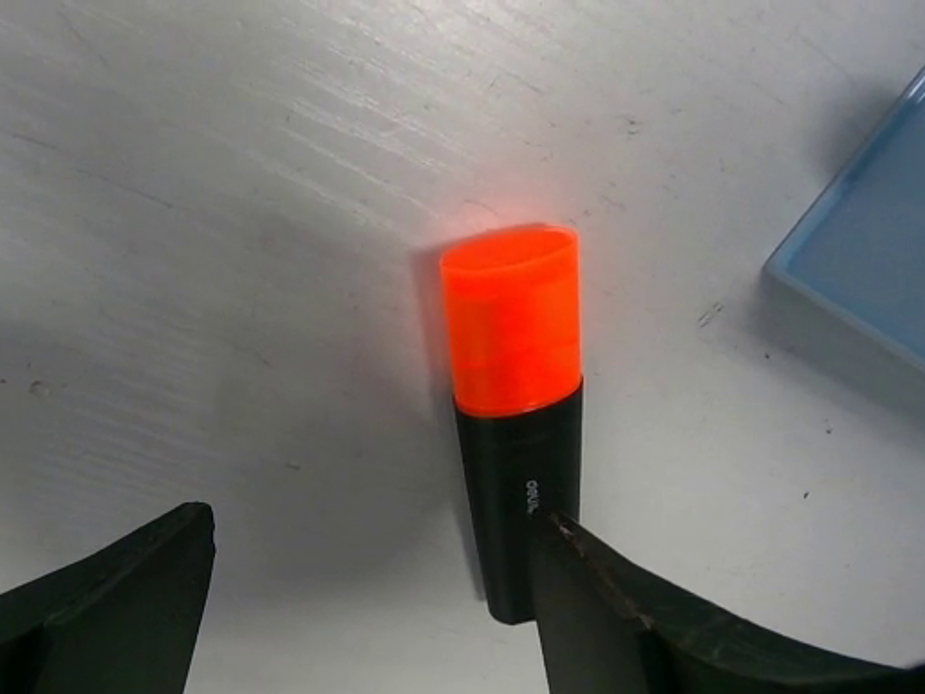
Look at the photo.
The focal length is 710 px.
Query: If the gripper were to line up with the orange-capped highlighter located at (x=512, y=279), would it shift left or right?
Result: Right.
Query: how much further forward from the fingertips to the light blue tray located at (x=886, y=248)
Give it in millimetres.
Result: Around 29mm.
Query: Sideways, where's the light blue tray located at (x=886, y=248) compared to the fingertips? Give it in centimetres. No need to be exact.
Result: Right 10cm.
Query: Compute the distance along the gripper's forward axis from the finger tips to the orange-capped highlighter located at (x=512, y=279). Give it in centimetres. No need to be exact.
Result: Around 2cm.
